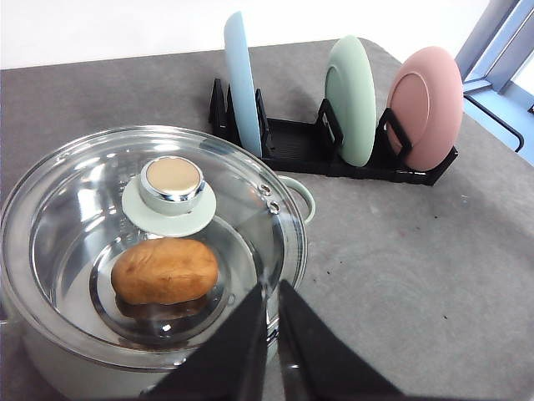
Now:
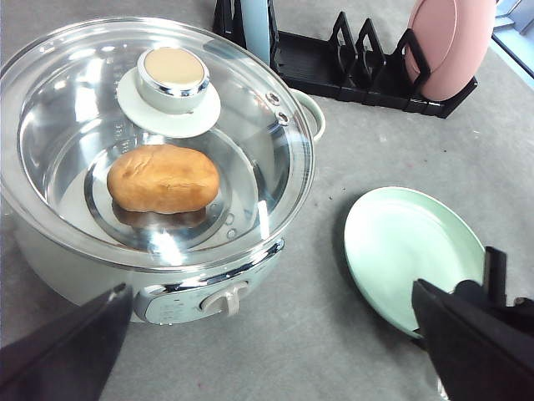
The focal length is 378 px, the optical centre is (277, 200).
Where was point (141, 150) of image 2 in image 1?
[143, 245]
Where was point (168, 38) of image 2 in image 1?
[167, 141]
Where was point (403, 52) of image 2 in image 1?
[385, 128]
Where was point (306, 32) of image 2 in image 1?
[294, 116]
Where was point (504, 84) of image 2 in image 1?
[485, 148]
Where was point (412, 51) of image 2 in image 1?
[393, 128]
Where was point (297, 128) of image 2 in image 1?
[289, 213]
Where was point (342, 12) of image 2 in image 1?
[325, 99]
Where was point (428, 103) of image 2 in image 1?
[414, 173]
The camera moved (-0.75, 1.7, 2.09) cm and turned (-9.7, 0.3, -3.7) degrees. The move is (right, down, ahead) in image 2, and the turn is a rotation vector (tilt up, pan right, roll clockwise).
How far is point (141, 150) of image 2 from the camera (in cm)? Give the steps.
In image 1: (143, 245)
Lens distortion: small
With the camera's turn undone = (143, 245) rotated by (9.7, -0.3, 3.7) degrees = (141, 172)
Parallax in y = 172 - 150 = 22 px
Pixels from centre = 172 - 200 = -28 px
Depth = (focal length · move down - pixels from centre · move ahead) / parallax = (378 · 1.7 - (-28) · 2.09) / 22 = (642.6 - (-58.52)) / 22 = 701.12 / 22 = 31.9 cm
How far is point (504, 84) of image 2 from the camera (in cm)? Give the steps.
In image 1: (485, 148)
Lens distortion: small
With the camera's turn undone = (485, 148) rotated by (9.7, -0.3, 3.7) degrees = (495, 95)
Parallax in y = 95 - 84 = 11 px
Pixels from centre = 95 - 200 = -105 px
Depth = (focal length · move down - pixels from centre · move ahead) / parallax = (378 · 1.7 - (-105) · 2.09) / 11 = (642.6 - (-219.45)) / 11 = 862.05 / 11 = 78.4 cm
